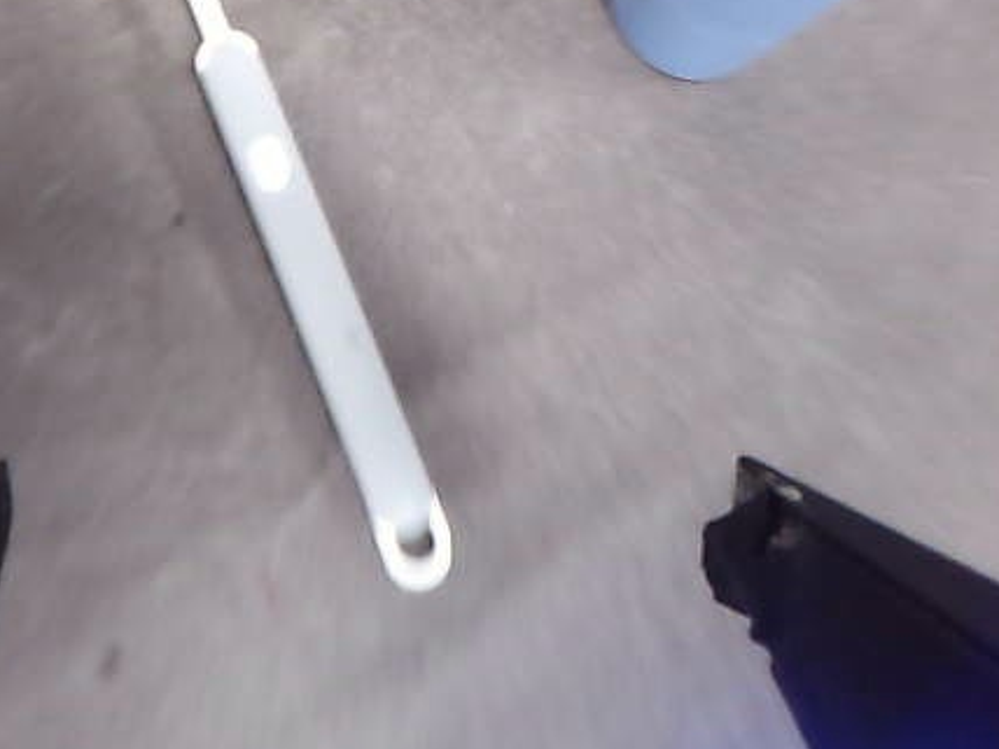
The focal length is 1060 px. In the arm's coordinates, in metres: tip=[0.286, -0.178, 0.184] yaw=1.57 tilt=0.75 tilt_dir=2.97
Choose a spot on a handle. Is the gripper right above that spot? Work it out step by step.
Handle: pixel (409, 521)
Where the gripper would land: (274, 636)
Gap right in the image ~ 0.037 m
Gap up in the image ~ 0.030 m
Image right, in the arm's axes = (cos(yaw), sin(yaw)) = (cos(1.57), sin(1.57)) = (0.001, 1.000)
Image up, in the arm's axes = (-sin(yaw), cos(yaw)) = (-1.000, 0.001)
Move = gap right * image right + gap up * image up = 0.037 * (0.001, 1.000) + 0.030 * (-1.000, 0.001) = (-0.030, 0.037) m
New position = tip + move = (0.286, -0.178) + (-0.030, 0.037) = (0.256, -0.141) m
Length of the move = sqrt((-0.030)**2 + 0.037**2) = 0.048 m
Lined up (within 0.02 m)? 0.048 >= 0.02, so no
